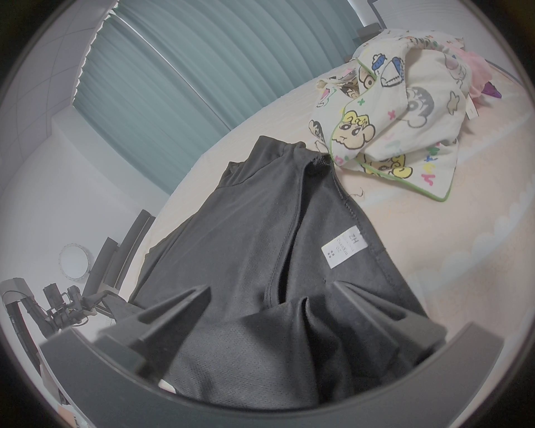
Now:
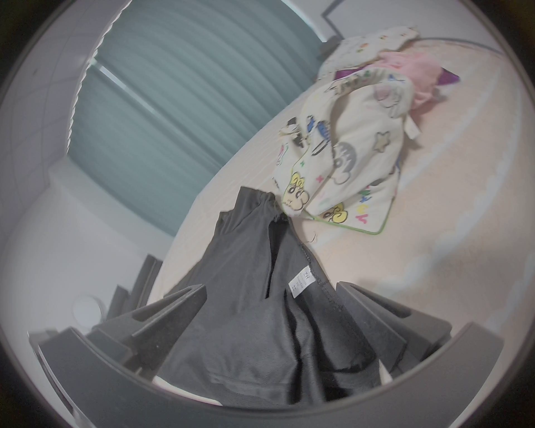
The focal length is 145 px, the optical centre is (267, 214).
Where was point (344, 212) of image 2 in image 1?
[408, 168]
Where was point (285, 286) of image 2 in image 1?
[317, 250]
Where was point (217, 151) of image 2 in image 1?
[230, 113]
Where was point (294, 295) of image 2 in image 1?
[331, 264]
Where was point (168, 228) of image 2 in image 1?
[166, 186]
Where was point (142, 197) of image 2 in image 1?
[144, 151]
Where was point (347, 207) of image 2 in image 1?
[409, 163]
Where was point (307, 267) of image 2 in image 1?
[354, 228]
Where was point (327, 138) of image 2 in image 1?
[401, 77]
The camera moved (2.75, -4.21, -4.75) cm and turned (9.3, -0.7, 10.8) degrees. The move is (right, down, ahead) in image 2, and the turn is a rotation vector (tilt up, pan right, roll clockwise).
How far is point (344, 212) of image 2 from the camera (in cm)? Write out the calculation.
Match in image 1: (408, 168)
Lens distortion: too large to triangulate
Estimated depth ~ 13.7 cm
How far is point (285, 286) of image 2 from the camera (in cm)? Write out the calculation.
Match in image 1: (317, 250)
Lens distortion: small
Without the rotation = (317, 250) rotated by (-9.3, 0.7, -10.8) degrees = (330, 265)
Shift in x = 330 - 285 = 45 px
Pixels from centre = 330 - 267 = 63 px
Depth = (focal length * move right - pixels from centre * move ahead) / shift = (145 * 2.75 - 63 * (-4.75)) / 45 = (398.75 - (-299.25)) / 45 = 698 / 45 = 15.5 cm
